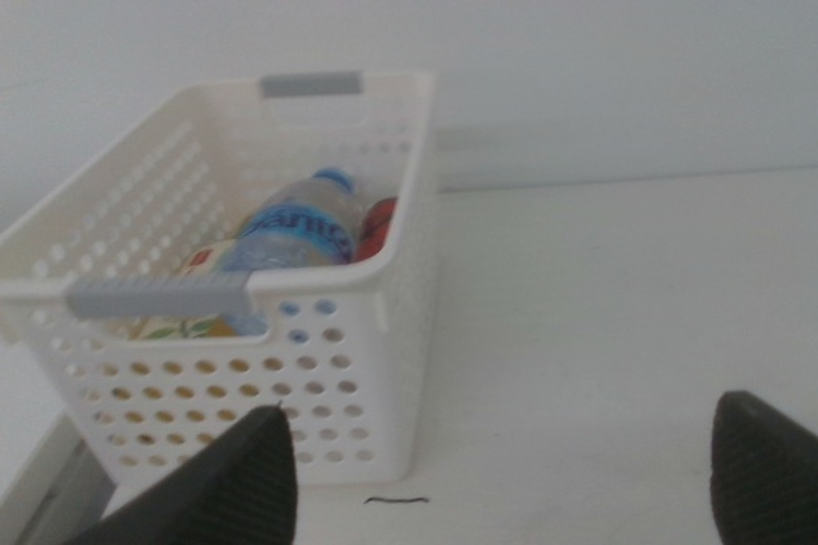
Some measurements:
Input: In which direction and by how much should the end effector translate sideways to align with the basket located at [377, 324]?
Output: 4.6 centimeters to the left or so.
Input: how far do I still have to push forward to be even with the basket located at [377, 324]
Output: 15.3 centimeters or so.
